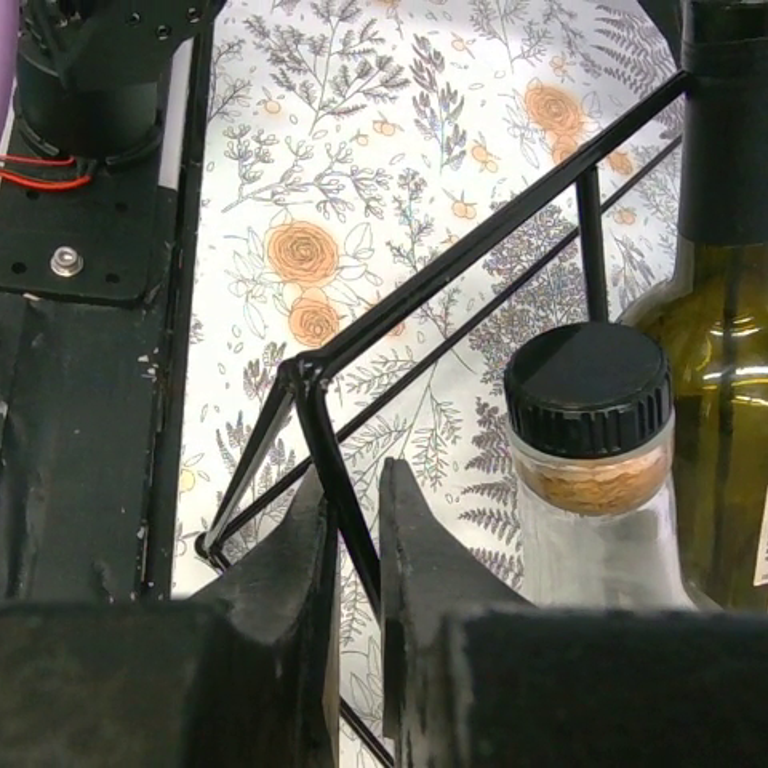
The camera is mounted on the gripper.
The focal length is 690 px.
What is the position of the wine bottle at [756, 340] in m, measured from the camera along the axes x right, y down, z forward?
(0.099, -0.013, 0.173)

